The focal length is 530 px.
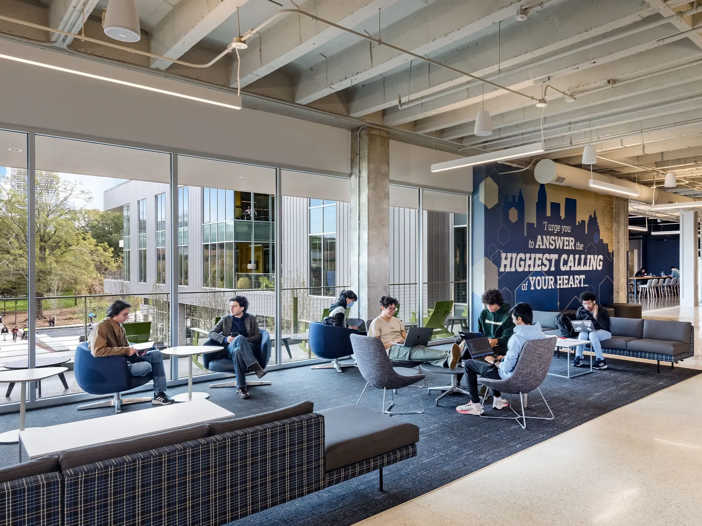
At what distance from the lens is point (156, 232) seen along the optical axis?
667 cm

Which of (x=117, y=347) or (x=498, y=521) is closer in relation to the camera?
(x=498, y=521)

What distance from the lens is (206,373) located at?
6993 mm

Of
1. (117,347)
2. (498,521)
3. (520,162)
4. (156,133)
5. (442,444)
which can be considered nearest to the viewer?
(498,521)

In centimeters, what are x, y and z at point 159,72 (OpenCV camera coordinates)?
(-215, -218, 634)

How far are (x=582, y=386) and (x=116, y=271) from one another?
18.3 feet

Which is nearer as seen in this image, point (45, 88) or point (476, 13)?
point (476, 13)

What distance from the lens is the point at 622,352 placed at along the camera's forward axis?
22.6 ft

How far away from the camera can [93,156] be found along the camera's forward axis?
6213 millimetres

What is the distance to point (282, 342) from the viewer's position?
7588 mm

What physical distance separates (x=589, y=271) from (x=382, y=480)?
10.9m

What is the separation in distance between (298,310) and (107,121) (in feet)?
11.1

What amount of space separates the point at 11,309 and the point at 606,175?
11439 millimetres

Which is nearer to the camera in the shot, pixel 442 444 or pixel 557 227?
pixel 442 444

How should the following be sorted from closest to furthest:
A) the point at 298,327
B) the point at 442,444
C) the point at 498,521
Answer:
the point at 498,521 → the point at 442,444 → the point at 298,327

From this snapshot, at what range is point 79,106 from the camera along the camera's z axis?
19.4ft

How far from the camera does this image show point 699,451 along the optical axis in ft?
12.4

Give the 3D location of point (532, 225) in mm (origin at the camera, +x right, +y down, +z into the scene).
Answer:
(3915, -799, 11029)

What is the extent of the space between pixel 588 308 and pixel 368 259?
326cm

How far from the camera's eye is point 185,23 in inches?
209

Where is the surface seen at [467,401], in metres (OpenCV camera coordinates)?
(1.21, 1.44, 5.38)

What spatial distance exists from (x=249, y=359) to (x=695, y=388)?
16.7ft

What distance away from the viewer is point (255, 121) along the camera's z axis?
23.6 ft
